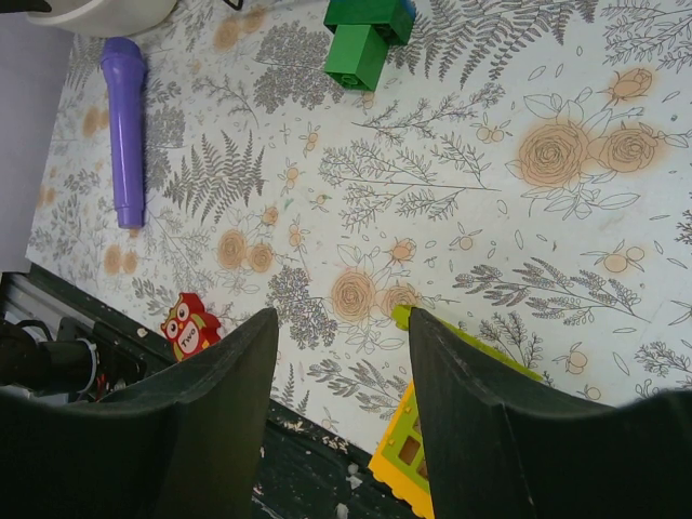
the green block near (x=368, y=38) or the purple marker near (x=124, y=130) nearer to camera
the green block
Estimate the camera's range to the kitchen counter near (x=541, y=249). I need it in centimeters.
around 27cm
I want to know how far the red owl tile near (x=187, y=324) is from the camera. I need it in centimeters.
around 41cm
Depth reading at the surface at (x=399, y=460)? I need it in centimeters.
around 27cm
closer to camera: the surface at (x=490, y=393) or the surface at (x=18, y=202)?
the surface at (x=490, y=393)
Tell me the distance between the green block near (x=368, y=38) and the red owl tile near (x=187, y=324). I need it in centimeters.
around 30cm
